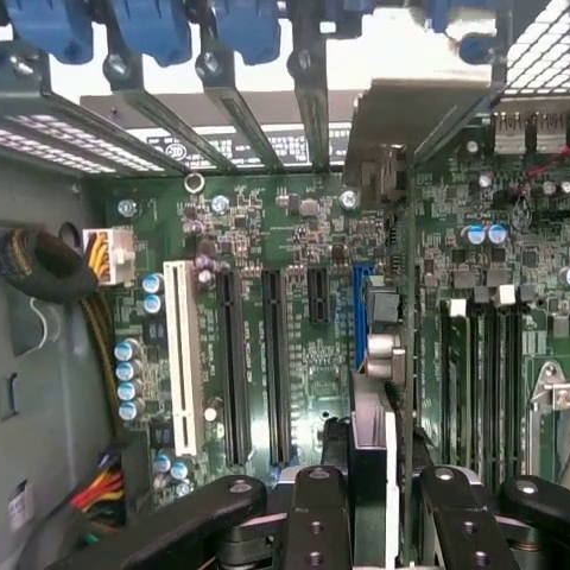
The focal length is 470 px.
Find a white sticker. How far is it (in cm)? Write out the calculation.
Location: (21, 504)
Edge pixels: (21, 483), (21, 527)
Span in the image = 527 - 483 = 44 px
True span ≈ 1.5 cm
Distance from the camera = focal length × true span / span in the image = 470 × 1.5 / 44 = 16.0 cm
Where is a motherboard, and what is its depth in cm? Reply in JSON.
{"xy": [550, 299], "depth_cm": 21.8}
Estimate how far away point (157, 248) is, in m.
0.21
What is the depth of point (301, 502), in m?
0.09
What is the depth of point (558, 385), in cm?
21.7
